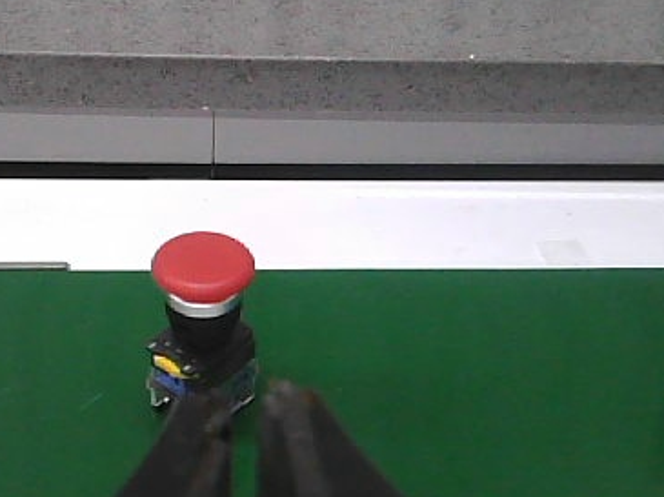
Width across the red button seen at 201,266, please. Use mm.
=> I'd say 38 mm.
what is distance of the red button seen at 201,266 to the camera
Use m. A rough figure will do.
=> I'd say 0.33 m.
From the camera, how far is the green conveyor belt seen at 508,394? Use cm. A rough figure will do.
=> 38 cm.
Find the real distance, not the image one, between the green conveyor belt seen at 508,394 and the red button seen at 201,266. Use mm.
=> That's roughly 147 mm.
